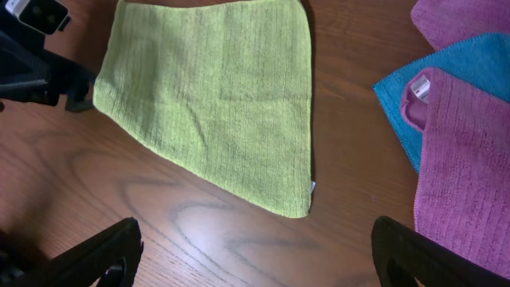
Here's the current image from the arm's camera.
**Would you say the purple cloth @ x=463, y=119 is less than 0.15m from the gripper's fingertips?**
No.

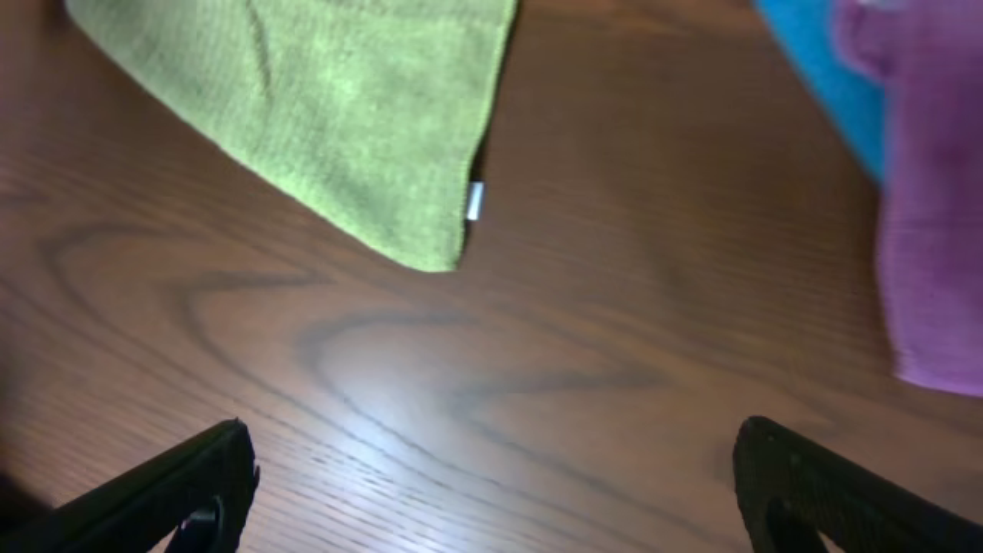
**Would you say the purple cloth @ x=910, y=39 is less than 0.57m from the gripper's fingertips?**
Yes.

